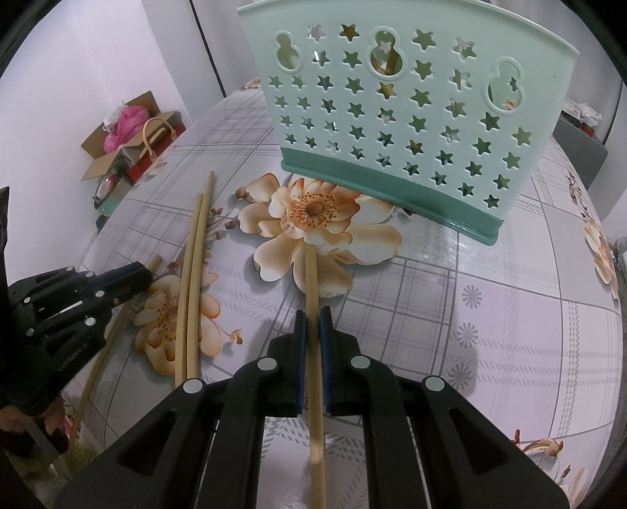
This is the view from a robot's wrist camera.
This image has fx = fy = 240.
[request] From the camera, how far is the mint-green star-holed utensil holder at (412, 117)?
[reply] approximately 10.7 centimeters
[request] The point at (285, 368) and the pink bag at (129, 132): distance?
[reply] approximately 123.0 centimeters
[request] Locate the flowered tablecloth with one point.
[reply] (470, 274)
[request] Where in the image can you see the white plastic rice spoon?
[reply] not visible
